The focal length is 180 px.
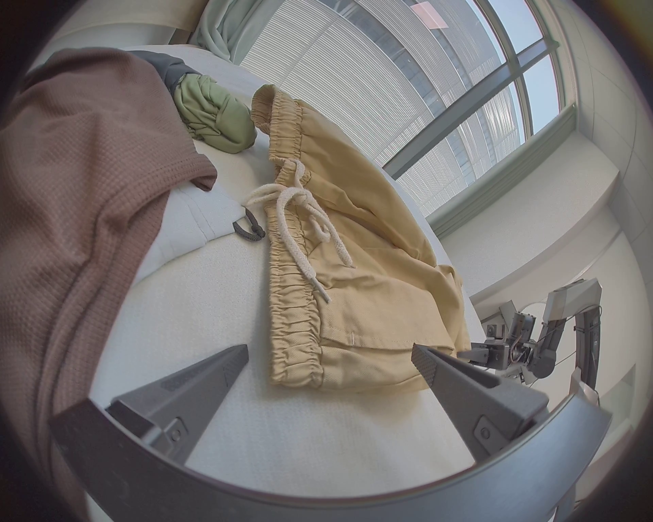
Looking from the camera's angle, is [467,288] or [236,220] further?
[467,288]

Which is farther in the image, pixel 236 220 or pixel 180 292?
pixel 236 220

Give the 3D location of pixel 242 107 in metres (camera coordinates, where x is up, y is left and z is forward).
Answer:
(0.173, 0.094, 0.146)

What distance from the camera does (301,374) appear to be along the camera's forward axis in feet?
0.274

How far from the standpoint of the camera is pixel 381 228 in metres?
0.199

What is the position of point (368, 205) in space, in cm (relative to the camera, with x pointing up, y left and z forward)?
(6.0, -4.5, 17.9)

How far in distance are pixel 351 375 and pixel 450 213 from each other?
1.983 m

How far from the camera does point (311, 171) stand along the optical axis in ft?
0.499

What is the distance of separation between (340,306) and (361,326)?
0.021 meters

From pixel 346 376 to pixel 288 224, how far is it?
0.386ft

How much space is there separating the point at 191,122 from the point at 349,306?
0.757ft

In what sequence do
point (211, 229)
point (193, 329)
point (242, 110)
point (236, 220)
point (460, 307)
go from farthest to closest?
point (460, 307), point (242, 110), point (236, 220), point (211, 229), point (193, 329)

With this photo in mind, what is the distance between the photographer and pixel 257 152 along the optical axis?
7.48 inches

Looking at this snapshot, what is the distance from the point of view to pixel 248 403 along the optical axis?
6.6 cm

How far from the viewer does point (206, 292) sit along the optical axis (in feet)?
0.273

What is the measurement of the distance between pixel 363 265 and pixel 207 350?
14.5 cm

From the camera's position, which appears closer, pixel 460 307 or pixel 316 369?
pixel 316 369

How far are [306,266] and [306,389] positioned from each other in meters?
0.079

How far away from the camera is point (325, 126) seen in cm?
14.2

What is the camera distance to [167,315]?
6.4cm

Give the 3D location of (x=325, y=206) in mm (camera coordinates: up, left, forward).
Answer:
(59, 1, 181)

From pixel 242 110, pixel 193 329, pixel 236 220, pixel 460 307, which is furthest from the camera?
pixel 460 307

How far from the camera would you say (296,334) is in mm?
94
